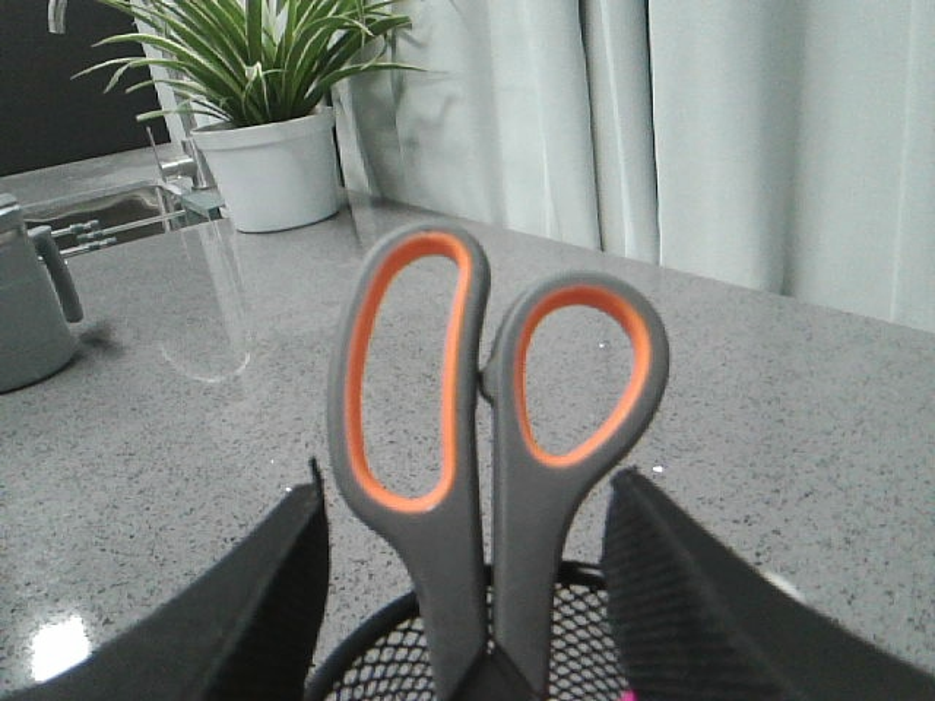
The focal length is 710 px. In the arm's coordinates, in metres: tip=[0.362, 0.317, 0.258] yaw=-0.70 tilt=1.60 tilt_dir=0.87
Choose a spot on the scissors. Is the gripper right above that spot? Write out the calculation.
Scissors: at (541, 485)
Spot straight below the gripper: (477, 529)
Error right in the picture: about 0.011 m
Error up in the picture: about -0.010 m (measured parallel to the ground, though from here the point appears above the landing spot)
Picture right, in the arm's axes = (cos(yaw), sin(yaw)) = (cos(-0.70), sin(-0.70)) = (0.765, -0.644)
Picture up, in the arm's axes = (-sin(yaw), cos(yaw)) = (0.644, 0.765)
Move = error right * picture right + error up * picture up = 0.011 * (0.765, -0.644) + (-0.010) * (0.644, 0.765) = (0.002, -0.015) m
New position = tip + move = (0.362, 0.317) + (0.002, -0.015) = (0.364, 0.302) m
Length of the move = sqrt(0.002^2 + (-0.015)^2) = 0.015 m
Lined up (within 0.02 m)? 0.015 < 0.02, so yes
